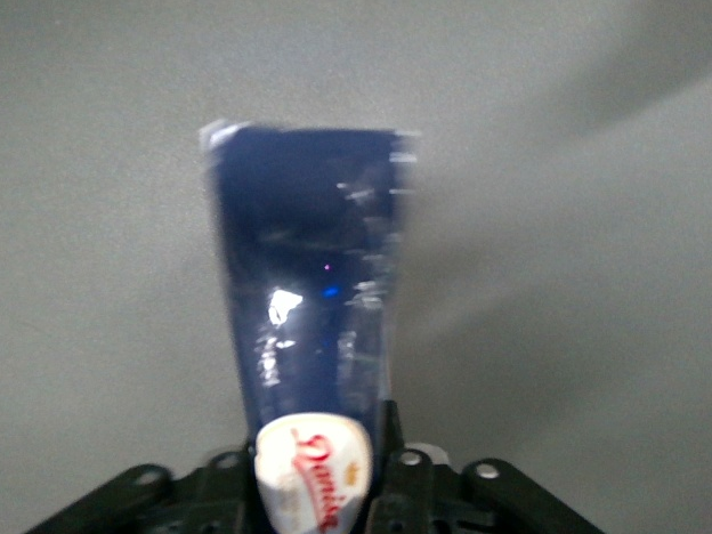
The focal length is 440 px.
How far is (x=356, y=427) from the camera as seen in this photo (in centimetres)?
11.4

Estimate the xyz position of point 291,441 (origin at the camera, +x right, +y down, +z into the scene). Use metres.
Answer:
(-0.016, 0.042, 0.106)

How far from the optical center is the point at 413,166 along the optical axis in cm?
20.4

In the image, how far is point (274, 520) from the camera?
0.333 ft

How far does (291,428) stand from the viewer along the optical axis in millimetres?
109

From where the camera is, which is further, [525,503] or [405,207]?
[405,207]

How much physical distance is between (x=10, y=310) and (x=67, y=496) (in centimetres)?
9.8

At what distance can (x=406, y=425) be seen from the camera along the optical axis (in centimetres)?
21.9

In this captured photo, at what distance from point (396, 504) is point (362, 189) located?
3.75 inches

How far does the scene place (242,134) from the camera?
14.0 centimetres

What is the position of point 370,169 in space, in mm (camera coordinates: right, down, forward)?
(5, -33, 149)

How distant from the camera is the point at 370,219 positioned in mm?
146

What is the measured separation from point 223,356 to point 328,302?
0.356 feet

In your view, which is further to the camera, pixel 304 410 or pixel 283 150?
pixel 283 150

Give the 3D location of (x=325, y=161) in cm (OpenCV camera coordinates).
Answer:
(-1.0, -3.6, 15.1)

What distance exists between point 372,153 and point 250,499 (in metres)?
0.11

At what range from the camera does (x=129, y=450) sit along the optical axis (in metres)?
0.22

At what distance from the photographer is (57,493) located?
22.2 cm

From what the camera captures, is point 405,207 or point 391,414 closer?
point 391,414

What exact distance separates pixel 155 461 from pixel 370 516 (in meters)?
0.17

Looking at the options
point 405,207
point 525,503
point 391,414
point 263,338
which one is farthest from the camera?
point 405,207

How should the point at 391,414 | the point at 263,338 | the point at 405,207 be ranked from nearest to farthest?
the point at 263,338 < the point at 391,414 < the point at 405,207
